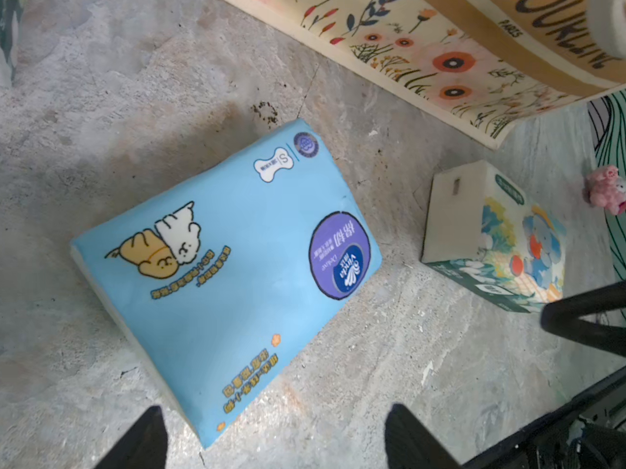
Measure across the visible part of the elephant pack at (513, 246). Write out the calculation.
Actual size ~ 14.6 cm
Endpoints: (430, 197), (564, 277)
Apparent size = sqrt((564 - 430)**2 + (277 - 197)**2) = 156 px
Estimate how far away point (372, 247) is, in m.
0.197
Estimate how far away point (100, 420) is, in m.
0.170
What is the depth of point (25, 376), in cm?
15.7
